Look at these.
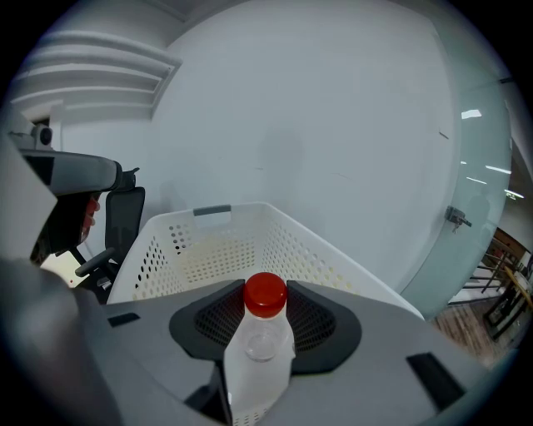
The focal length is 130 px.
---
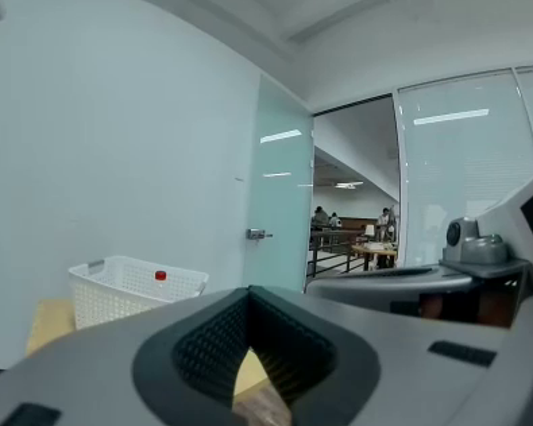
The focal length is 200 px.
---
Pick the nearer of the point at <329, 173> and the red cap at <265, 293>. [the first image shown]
red cap at <265, 293>

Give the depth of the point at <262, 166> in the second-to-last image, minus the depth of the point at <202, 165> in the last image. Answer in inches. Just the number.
-24.9

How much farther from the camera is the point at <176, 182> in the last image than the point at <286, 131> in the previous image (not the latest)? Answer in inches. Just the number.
24.7

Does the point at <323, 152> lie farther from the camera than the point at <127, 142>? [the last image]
Yes.

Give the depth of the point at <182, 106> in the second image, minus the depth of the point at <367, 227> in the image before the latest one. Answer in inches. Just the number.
22.6

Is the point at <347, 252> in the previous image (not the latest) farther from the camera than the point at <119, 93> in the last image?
No.

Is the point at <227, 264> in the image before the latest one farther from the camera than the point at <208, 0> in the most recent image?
No.

